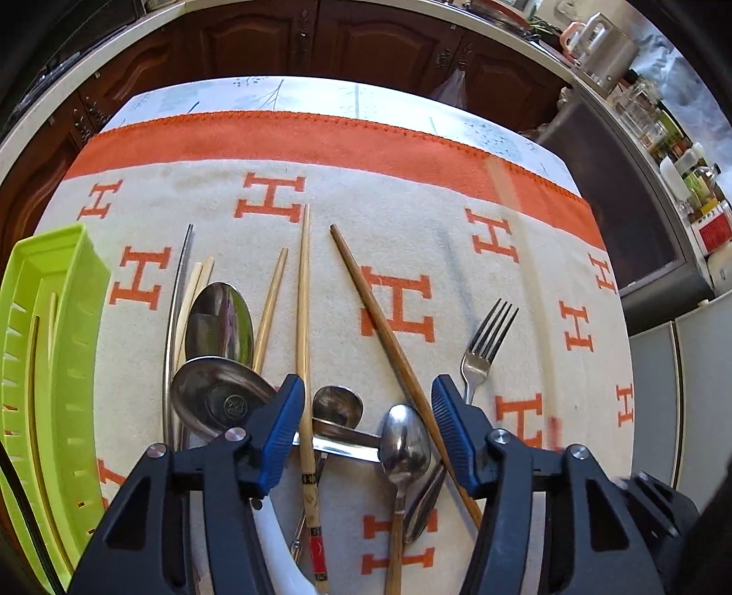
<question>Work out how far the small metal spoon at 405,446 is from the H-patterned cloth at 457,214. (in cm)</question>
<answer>17.6</answer>
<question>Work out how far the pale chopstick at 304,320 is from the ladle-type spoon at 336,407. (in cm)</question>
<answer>5.2</answer>
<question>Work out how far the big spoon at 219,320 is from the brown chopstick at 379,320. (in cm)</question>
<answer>8.9</answer>
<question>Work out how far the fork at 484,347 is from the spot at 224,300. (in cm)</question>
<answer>16.1</answer>
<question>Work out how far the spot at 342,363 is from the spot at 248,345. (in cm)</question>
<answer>5.4</answer>
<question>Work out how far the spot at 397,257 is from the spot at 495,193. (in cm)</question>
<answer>13.7</answer>
